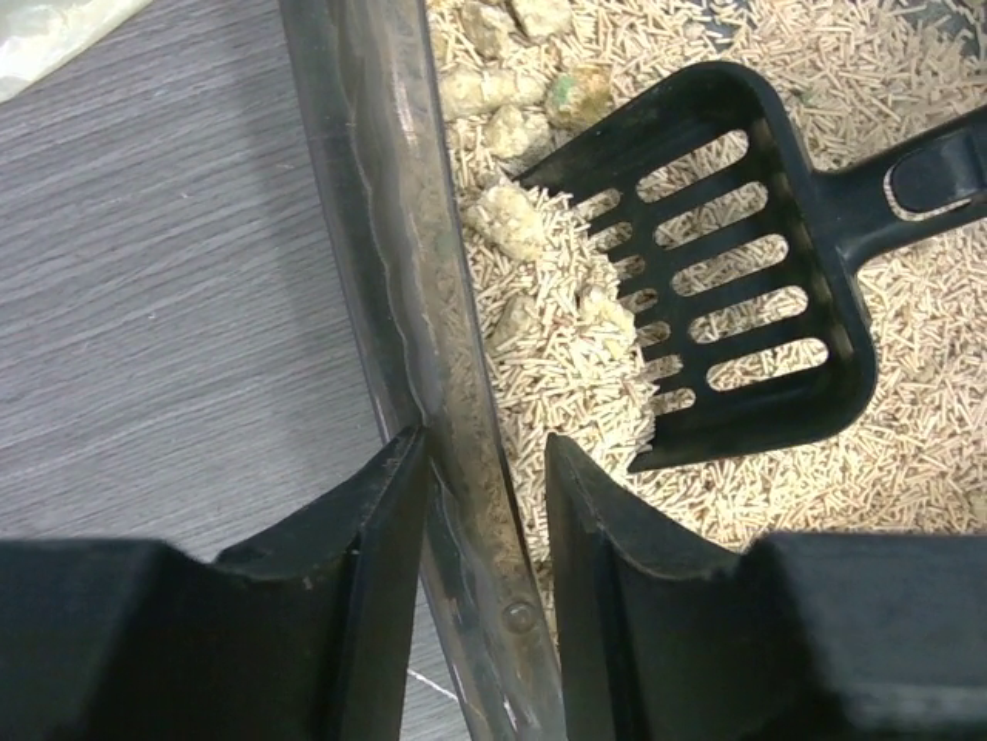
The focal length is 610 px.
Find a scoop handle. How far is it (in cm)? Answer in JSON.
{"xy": [933, 170], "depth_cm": 12.6}
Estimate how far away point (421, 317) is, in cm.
12.5
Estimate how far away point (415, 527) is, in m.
0.125
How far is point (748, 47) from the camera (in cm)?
20.4
